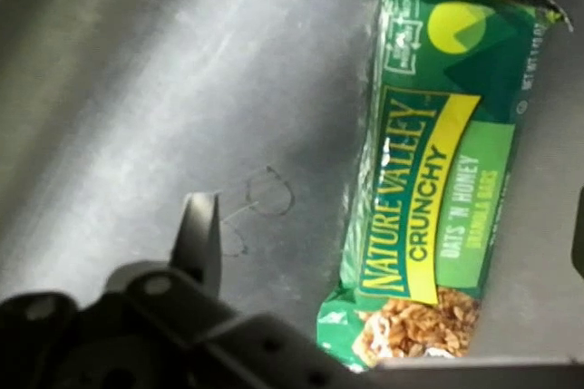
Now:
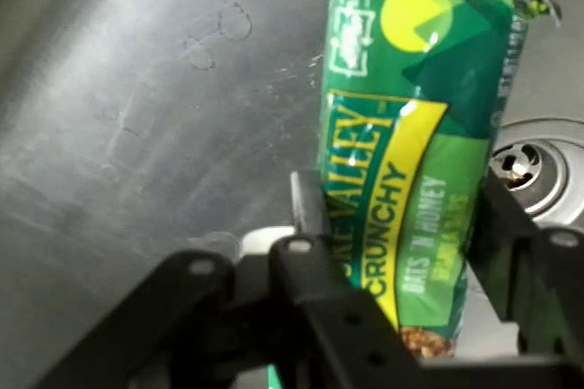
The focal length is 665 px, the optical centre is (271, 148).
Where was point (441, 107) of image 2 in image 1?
moved
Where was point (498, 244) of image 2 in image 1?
on the gripper
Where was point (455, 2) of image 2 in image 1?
moved
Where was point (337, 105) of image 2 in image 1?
moved
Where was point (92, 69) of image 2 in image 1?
[80, 265]
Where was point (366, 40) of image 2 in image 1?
moved
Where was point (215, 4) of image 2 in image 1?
[239, 171]
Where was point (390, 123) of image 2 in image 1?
moved
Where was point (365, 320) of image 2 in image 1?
on the gripper
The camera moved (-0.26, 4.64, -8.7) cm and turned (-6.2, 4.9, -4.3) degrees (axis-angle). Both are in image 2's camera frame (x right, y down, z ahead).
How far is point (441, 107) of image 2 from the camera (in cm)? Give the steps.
Match in image 1: it moved, so can't triangulate
Estimated depth ≈ 13.8 cm
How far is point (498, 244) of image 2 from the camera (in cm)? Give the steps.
Match in image 1: it moves with the camera, so can't triangulate
Estimated depth ≈ 14.5 cm
